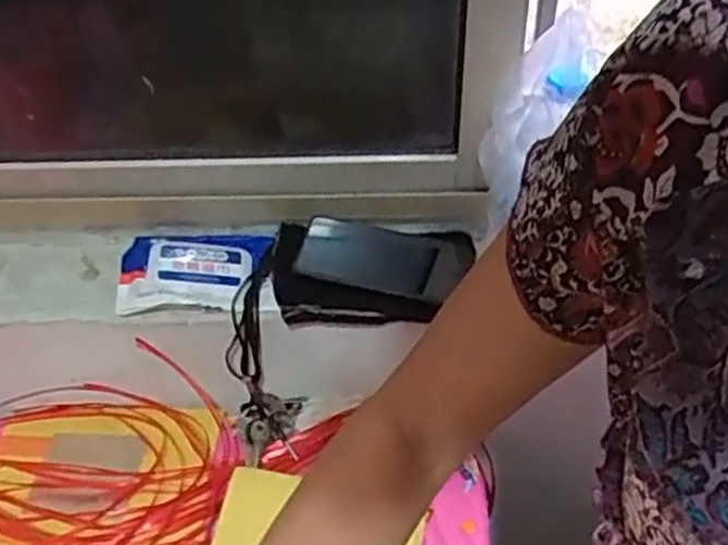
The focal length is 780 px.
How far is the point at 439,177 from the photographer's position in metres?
0.74

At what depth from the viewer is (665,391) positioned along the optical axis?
0.31m

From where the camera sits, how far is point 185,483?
0.75 meters

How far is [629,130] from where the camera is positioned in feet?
0.95

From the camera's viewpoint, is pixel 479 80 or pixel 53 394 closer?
pixel 479 80

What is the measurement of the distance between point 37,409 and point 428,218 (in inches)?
18.15

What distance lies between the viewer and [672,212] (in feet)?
0.92

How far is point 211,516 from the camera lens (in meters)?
0.73

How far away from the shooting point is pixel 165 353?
77.2 cm

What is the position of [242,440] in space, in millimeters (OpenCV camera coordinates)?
(-120, 166, 768)

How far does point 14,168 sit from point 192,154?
0.18 meters

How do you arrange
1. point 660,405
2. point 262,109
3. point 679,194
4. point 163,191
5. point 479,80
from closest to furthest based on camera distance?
point 679,194, point 660,405, point 479,80, point 163,191, point 262,109

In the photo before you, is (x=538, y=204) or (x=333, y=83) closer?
(x=538, y=204)

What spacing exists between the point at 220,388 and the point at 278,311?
0.12 metres

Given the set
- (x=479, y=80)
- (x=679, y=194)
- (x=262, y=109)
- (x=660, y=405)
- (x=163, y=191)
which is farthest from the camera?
(x=262, y=109)

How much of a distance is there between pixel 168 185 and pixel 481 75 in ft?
1.07

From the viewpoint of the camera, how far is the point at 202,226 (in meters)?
0.79

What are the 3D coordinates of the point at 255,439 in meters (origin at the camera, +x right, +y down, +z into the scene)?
(-0.106, 0.163, 0.761)

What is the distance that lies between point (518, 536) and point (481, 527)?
20.61 inches

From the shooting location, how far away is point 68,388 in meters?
0.82

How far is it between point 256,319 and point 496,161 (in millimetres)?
265

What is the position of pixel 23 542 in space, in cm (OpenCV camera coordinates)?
(-30.9, 24.5, 70.8)

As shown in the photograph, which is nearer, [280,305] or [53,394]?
[280,305]
